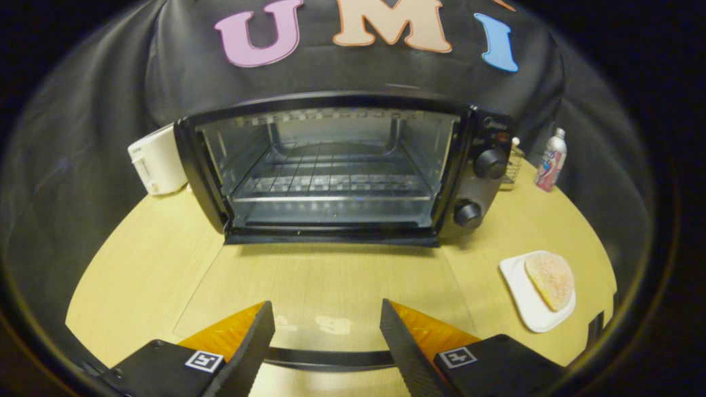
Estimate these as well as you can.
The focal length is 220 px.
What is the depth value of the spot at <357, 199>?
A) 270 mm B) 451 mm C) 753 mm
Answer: A
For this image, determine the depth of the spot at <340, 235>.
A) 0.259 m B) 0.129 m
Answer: A
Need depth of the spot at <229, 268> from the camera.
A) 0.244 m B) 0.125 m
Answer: A
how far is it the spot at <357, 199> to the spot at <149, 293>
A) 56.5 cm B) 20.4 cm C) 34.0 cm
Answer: C
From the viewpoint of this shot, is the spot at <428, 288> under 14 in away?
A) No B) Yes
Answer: B
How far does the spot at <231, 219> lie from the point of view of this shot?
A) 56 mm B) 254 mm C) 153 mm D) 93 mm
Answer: B
